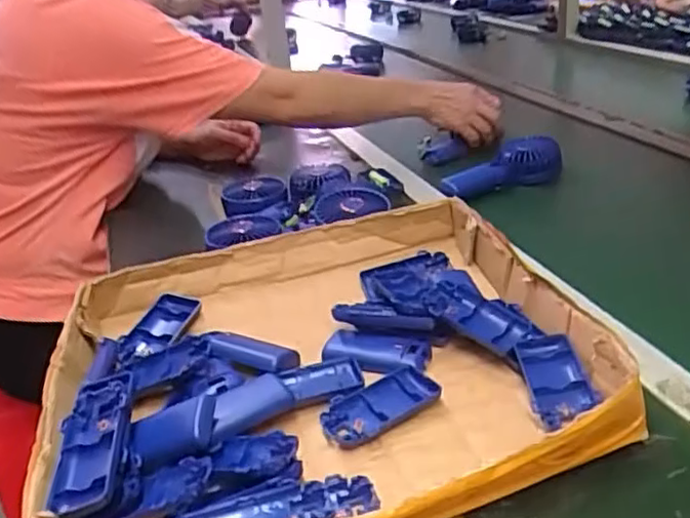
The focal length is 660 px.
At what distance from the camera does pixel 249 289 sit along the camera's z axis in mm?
699

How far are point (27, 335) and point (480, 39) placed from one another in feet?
4.001

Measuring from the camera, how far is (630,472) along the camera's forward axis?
1.465ft

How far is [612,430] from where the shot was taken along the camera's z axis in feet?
1.426

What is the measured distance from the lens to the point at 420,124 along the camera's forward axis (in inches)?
38.91

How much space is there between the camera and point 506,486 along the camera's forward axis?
1.380 feet

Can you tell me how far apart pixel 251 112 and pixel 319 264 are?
306 mm

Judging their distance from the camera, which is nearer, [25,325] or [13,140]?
[13,140]

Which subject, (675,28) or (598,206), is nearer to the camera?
(598,206)

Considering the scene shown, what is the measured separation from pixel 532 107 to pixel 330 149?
0.342 meters

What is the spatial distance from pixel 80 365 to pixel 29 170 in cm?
36.4

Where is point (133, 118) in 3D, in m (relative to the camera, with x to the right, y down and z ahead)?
(-0.247, -0.165, 0.792)

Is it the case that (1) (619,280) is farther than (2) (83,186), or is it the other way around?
(1) (619,280)

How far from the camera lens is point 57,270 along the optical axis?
0.916 metres

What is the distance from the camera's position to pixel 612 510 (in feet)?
1.391

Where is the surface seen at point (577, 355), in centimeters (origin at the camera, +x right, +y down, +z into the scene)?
(18.3, 7.6, 51.5)

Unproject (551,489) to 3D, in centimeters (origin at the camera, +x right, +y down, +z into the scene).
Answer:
(14.0, 15.6, 44.4)

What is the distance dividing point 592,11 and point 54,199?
124.3 cm

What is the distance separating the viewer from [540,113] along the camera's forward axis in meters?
1.081

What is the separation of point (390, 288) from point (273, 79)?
34.1 cm

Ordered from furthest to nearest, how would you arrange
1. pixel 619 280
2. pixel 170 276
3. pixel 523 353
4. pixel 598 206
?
pixel 619 280 → pixel 598 206 → pixel 170 276 → pixel 523 353

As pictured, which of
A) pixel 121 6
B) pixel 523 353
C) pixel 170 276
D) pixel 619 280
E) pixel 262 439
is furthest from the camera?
pixel 619 280

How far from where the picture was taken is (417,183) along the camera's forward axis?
2.963 feet
